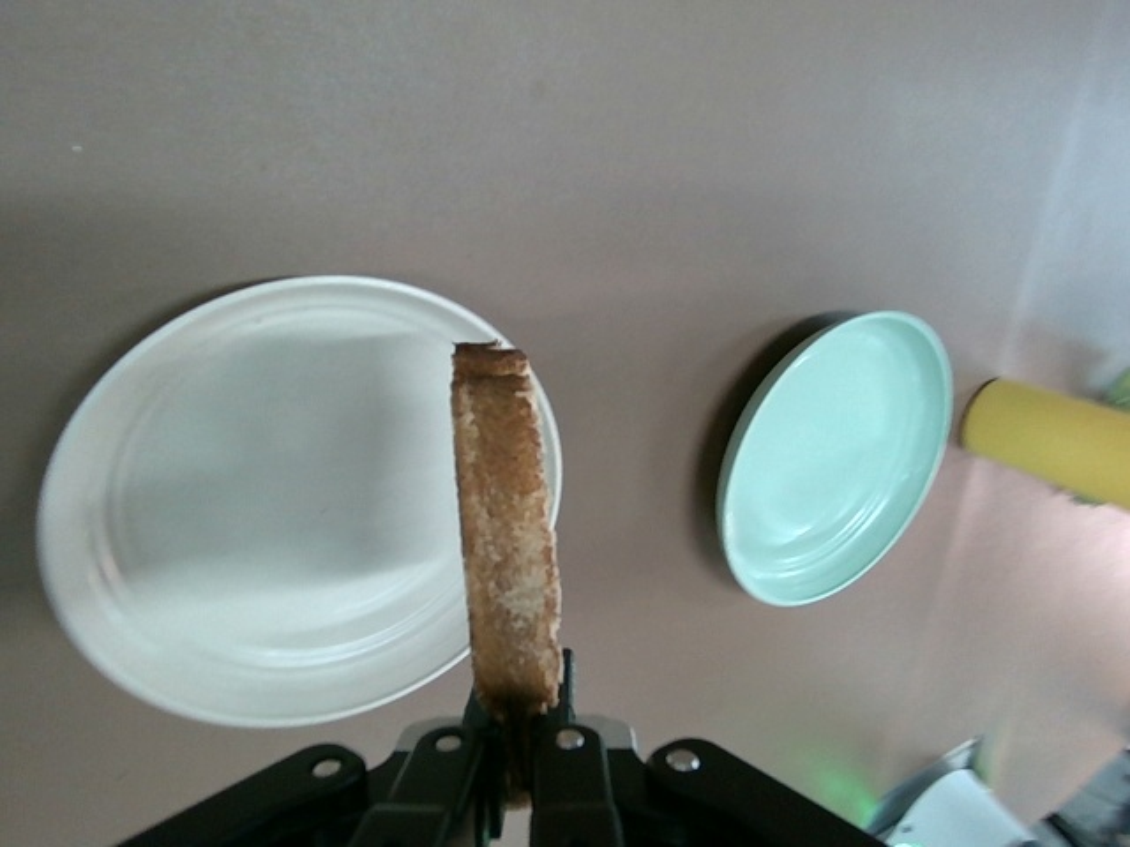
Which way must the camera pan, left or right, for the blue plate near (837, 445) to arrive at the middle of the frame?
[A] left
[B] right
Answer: [B] right
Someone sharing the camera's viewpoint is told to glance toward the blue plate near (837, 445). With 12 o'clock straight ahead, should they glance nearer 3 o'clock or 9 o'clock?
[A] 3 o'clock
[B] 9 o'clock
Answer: [A] 3 o'clock
